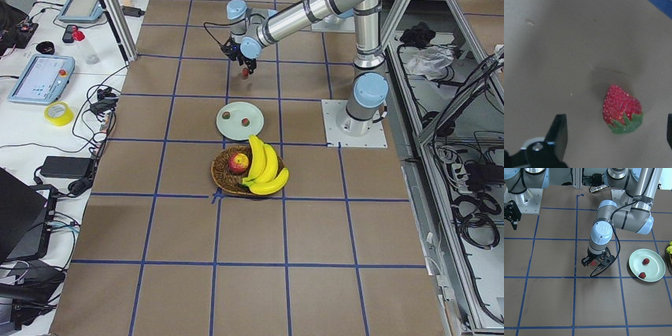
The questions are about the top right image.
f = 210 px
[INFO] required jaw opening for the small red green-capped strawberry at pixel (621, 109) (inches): 1.3
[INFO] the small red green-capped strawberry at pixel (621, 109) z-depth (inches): 6.3
